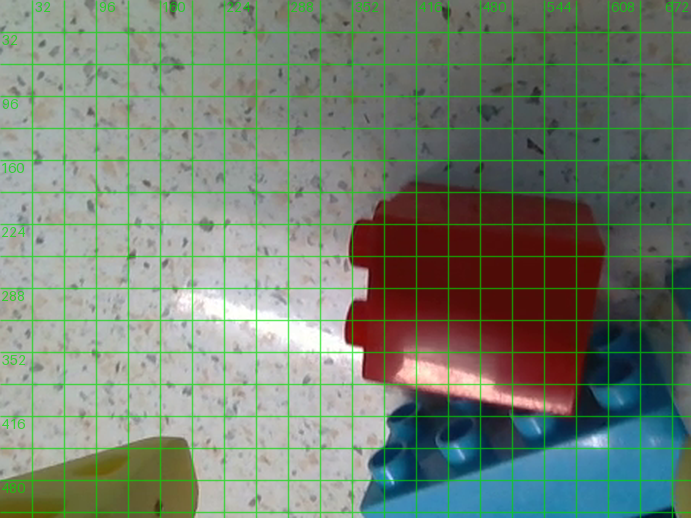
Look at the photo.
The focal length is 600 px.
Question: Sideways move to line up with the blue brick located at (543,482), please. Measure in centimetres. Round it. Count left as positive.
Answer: -2

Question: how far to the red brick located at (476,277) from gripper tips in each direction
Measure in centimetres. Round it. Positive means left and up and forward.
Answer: (-1, +2, +2)

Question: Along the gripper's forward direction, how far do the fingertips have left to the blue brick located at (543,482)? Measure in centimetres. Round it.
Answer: 1

